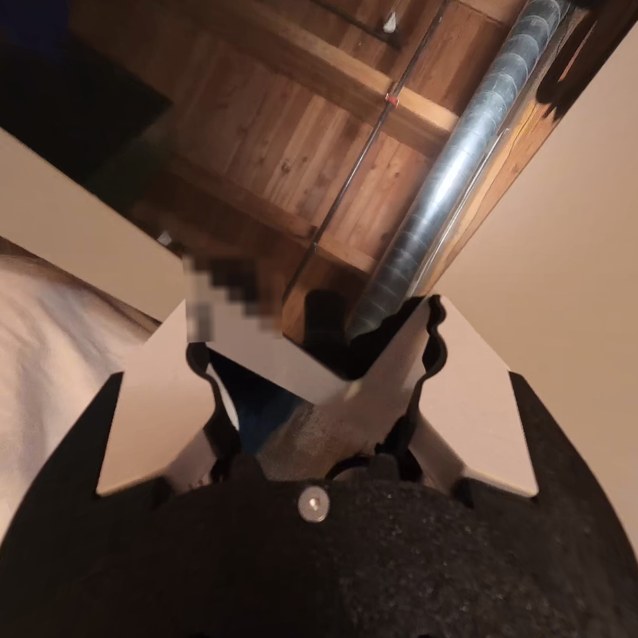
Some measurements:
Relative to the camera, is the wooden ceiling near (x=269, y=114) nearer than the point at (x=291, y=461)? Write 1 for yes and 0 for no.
1
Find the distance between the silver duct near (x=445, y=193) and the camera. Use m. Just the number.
0.142
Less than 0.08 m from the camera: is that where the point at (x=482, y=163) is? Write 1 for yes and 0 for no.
0
